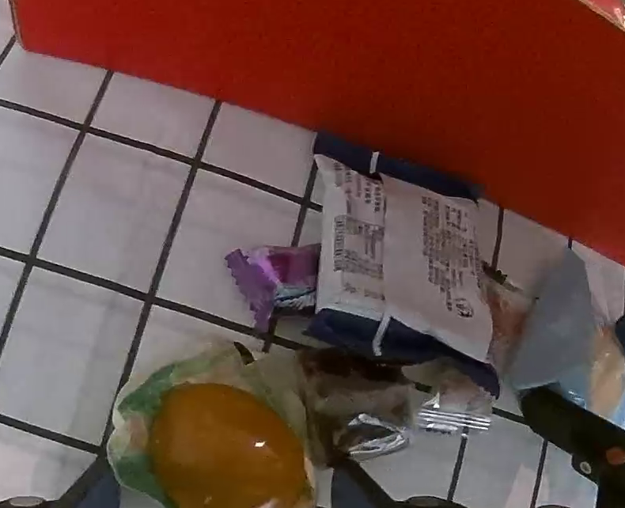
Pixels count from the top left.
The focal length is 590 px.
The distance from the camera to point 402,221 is 0.184 meters.
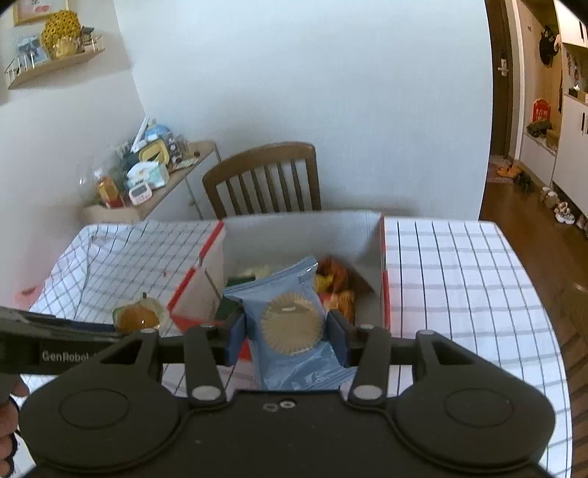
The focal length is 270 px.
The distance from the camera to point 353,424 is 0.047 meters.
